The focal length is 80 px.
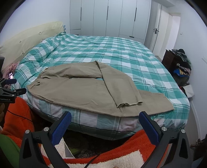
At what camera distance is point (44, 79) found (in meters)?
0.450

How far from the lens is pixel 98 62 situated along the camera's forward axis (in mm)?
609

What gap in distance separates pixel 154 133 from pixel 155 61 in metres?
0.943

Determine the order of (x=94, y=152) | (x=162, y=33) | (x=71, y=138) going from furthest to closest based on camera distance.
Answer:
(x=162, y=33) > (x=71, y=138) > (x=94, y=152)

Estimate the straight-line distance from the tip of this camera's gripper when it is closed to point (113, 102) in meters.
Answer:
0.231

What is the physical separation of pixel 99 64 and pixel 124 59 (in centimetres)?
28.4

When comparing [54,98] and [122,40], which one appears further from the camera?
[122,40]

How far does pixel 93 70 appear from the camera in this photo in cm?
54.3

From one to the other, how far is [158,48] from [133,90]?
3.011 m

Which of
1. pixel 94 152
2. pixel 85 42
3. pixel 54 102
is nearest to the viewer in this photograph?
pixel 54 102

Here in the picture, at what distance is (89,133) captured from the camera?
1.215ft

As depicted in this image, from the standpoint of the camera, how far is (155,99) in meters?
0.387

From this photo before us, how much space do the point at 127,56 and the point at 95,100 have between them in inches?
24.57

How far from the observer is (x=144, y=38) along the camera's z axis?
1.862 metres

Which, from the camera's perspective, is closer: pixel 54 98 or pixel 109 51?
pixel 54 98

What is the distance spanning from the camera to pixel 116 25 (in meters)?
1.739

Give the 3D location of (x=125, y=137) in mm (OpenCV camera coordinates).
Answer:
(110, 254, 351)

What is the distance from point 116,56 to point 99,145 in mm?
890

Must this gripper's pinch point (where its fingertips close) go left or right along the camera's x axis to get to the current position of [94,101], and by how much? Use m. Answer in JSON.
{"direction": "left", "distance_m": 0.046}

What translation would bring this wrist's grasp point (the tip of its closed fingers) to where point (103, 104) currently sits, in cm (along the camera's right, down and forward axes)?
(-0.8, 3.0, 21.5)

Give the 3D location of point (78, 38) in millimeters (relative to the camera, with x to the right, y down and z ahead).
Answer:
(-533, -1018, 1311)

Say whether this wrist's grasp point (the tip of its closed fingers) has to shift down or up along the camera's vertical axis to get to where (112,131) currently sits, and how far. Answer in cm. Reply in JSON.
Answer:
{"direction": "down", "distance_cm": 16.2}

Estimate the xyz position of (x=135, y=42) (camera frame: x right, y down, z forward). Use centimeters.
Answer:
(65.3, -96.5, 136.7)

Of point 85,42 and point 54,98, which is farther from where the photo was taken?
point 85,42

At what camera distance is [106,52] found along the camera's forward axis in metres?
0.818

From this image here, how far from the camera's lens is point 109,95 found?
0.392m

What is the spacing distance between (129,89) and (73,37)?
156.2 centimetres
